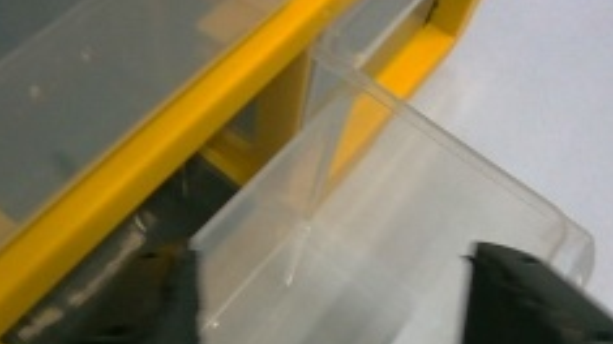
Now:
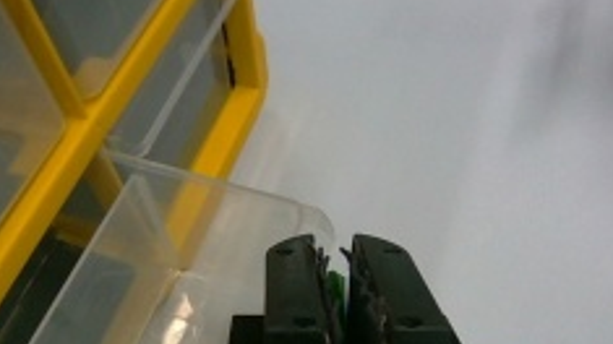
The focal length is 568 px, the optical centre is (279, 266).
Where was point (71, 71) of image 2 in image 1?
out of view
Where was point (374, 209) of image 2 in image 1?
[537, 229]
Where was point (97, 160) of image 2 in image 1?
[298, 54]
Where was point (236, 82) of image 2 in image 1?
[430, 19]
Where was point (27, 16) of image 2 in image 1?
out of view
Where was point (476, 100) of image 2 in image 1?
out of view
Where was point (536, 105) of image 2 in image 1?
out of view
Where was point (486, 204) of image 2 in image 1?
out of view
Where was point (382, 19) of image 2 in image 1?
[602, 8]
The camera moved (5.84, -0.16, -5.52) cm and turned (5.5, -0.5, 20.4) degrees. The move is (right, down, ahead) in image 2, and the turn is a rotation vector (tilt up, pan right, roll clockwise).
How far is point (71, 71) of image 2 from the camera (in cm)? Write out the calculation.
In image 1: out of view, so can't triangulate
Depth by eye ≈ 18.9 cm
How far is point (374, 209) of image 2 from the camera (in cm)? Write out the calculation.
In image 1: (537, 229)
Lens distortion: small
Corrected for the turn = (537, 229) rotated by (-5.5, 0.5, -20.4) degrees = (521, 194)
Disparity in x = 521 - 374 = 147 px
Pixels from centre = 521 - 279 = 242 px
Depth = (focal length · move right - pixels from centre · move ahead) / disparity = (568 · 5.84 - 242 · (-5.52)) / 147 = (3317.12 - (-1335.84)) / 147 = 4652.96 / 147 = 31.7 cm
